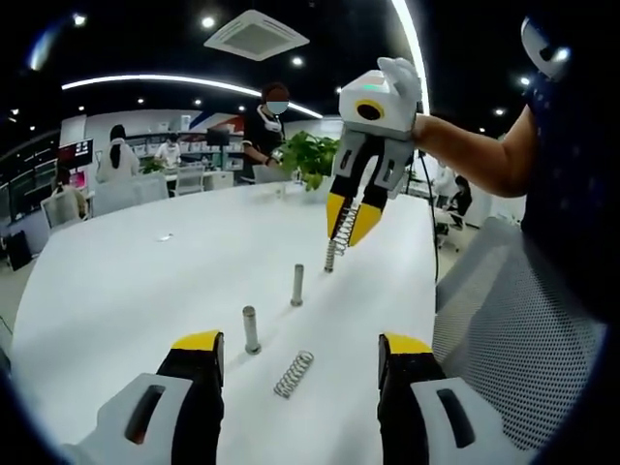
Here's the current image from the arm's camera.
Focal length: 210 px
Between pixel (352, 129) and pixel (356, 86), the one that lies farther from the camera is pixel (352, 129).
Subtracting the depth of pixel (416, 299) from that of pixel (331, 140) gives 49.3 centimeters.
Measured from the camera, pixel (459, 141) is 22.0 centimeters away.
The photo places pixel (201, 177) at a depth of 259.5 centimeters.
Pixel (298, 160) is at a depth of 80.3 centimeters.
